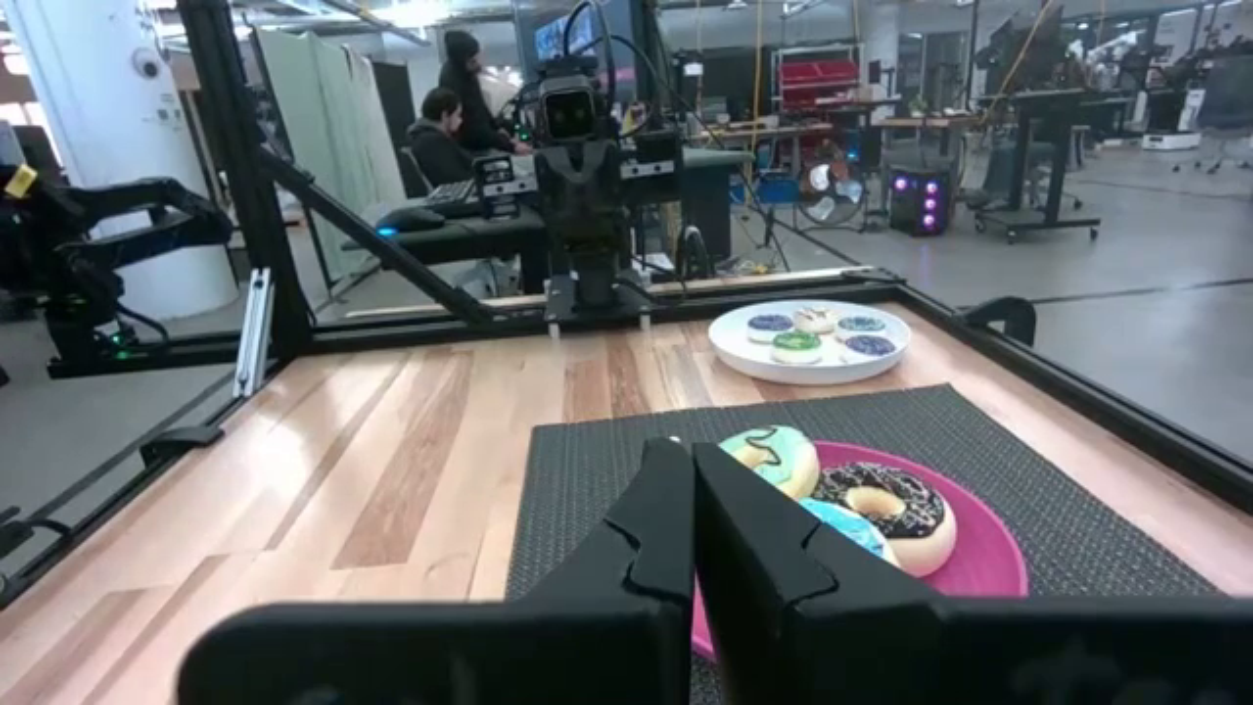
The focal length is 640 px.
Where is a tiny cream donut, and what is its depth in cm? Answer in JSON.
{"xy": [793, 345], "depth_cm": 60.9}
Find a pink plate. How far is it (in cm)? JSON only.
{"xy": [985, 568], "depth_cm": 31.3}
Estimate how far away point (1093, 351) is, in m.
2.40
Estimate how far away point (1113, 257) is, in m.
3.29
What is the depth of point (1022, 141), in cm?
365.5
